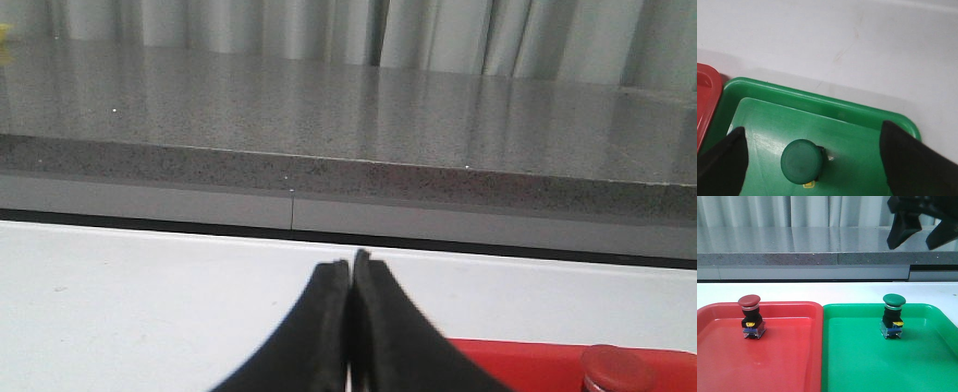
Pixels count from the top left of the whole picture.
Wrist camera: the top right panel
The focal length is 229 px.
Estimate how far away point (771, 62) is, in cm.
33.6
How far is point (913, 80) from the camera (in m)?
0.305
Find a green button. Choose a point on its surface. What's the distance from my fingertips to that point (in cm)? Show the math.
Where the fingertips would meet: at (816, 141), depth ≈ 11.7 cm
Green button: at (801, 159), depth ≈ 21.0 cm
Forward = object depth - fingertip depth = 21.0 - 11.7 = 9.3 cm
Right of the fingertips ≈ -1.2 cm
Down from the fingertips ≈ 4.2 cm
Straight-line distance = √(forward² + right² + down²) = √(9.3² + (-1.2)² + 4.2²) = 10.3 cm
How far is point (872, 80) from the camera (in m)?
0.310
